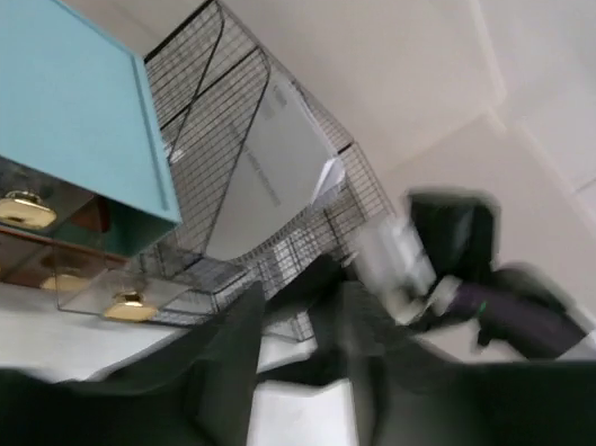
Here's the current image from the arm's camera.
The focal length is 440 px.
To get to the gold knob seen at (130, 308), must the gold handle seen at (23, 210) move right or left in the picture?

right

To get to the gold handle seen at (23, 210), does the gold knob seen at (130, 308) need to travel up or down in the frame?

up

